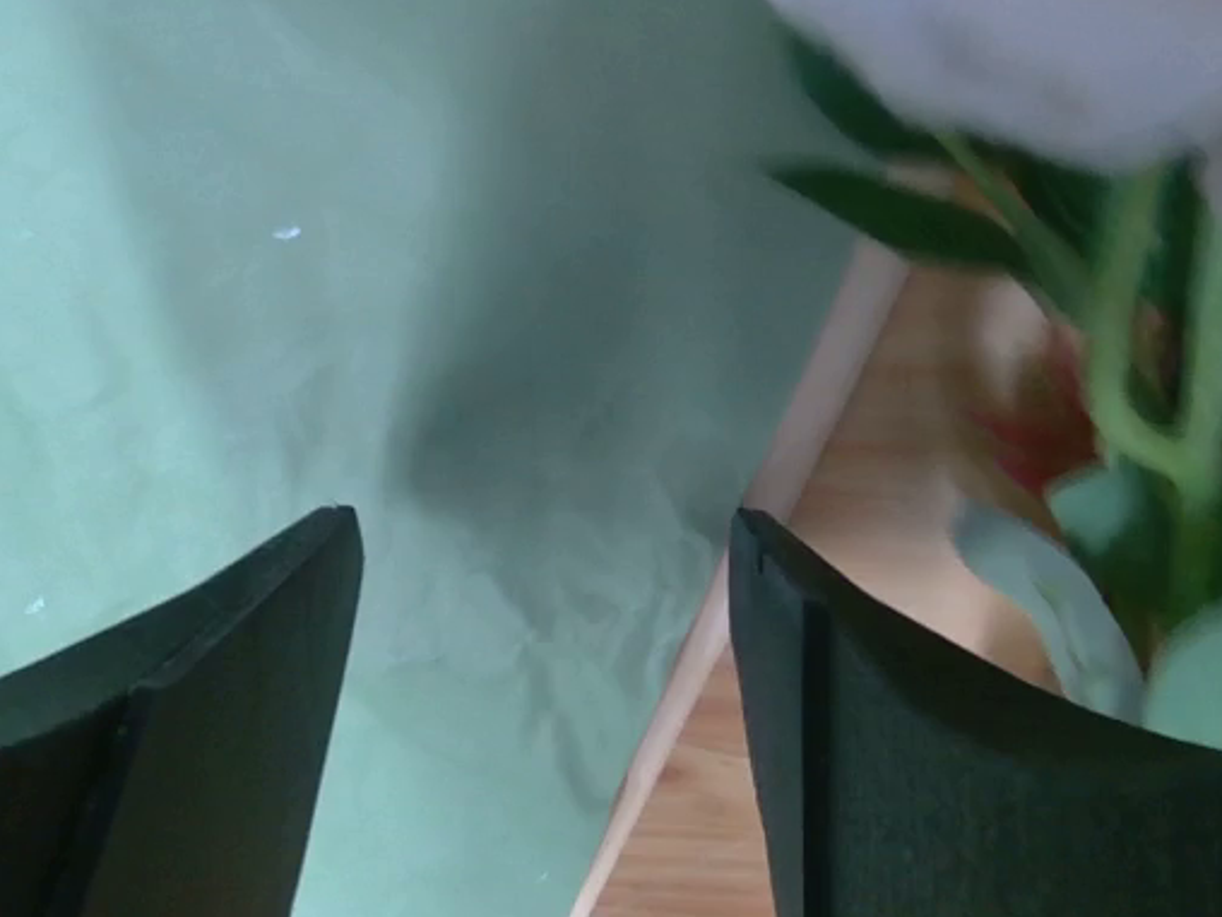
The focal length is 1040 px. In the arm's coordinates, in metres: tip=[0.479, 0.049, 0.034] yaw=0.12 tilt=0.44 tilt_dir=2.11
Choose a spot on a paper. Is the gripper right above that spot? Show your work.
Paper: at (174, 198)
Spot straight below the gripper: (552, 497)
Offset right in the picture ≈ -0.052 m
Offset up in the picture ≈ 0.045 m
Picture right, in the arm's axes = (cos(yaw), sin(yaw)) = (cos(0.12), sin(0.12)) = (0.993, 0.120)
Picture up, in the arm's axes = (-sin(yaw), cos(yaw)) = (-0.120, 0.993)
Move = offset right · picture right + offset up · picture up = -0.052 · (0.993, 0.120) + 0.045 · (-0.120, 0.993) = (-0.057, 0.038) m
Goal = tip + move = (0.479, 0.049) + (-0.057, 0.038) = (0.422, 0.087) m
Distance to move = √((-0.057)² + 0.038²) = 0.069 m
Lined up (within 0.02 m)? 0.069 ≥ 0.02, so no
